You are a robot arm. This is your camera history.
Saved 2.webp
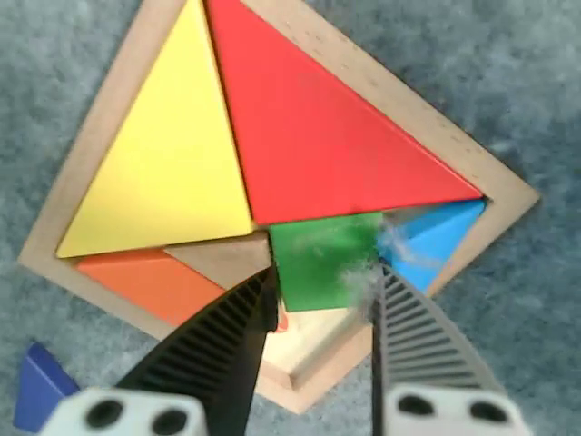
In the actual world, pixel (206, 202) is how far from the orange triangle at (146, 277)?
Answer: 1.5 in
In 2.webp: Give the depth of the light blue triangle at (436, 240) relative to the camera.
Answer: 4.8 in
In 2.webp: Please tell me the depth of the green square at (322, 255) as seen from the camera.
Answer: 5.2 in
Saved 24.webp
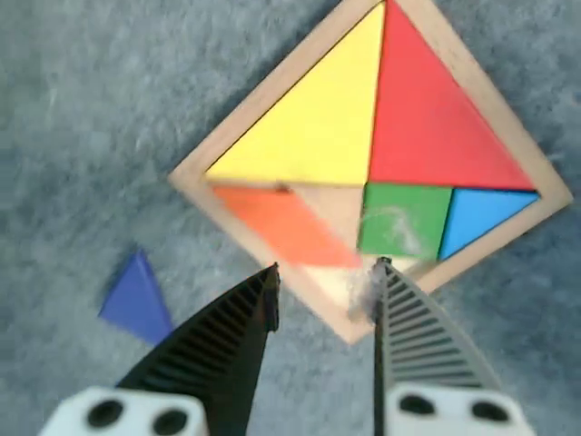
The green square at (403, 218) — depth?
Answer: 6.9 in
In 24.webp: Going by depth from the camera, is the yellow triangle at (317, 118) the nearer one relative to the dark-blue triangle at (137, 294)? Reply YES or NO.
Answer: YES
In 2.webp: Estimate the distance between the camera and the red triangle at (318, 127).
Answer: 4.5 in
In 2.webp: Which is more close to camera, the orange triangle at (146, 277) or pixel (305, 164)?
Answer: pixel (305, 164)
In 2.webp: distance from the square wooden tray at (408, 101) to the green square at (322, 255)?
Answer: 2.1 in
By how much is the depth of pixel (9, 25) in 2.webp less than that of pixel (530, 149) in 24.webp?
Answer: 1.7 in
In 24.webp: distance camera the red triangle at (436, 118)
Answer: 6.2 in
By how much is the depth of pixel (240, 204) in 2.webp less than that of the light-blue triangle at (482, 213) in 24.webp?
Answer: 1.9 in
